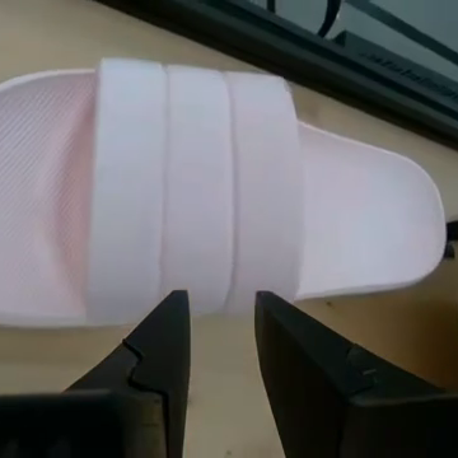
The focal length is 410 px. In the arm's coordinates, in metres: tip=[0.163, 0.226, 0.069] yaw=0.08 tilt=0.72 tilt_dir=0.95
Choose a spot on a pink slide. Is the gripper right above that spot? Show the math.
Pink slide: pixel (126, 182)
Going straight down, the gripper lands at: (124, 306)
Offset right in the picture: about -0.018 m
Offset up in the picture: about 0.039 m
Picture right, in the arm's axes = (cos(yaw), sin(yaw)) = (cos(0.08), sin(0.08)) = (0.997, 0.080)
Picture up, in the arm's axes = (-sin(yaw), cos(yaw)) = (-0.080, 0.997)
Move = offset right * picture right + offset up * picture up = -0.018 * (0.997, 0.080) + 0.039 * (-0.080, 0.997) = (-0.021, 0.037) m
Goal = tip + move = (0.163, 0.226) + (-0.021, 0.037) = (0.142, 0.263) m
Distance to move = sqrt((-0.021)^2 + 0.037^2) = 0.043 m
Lined up (within 0.02 m)? 0.043 >= 0.02, so no
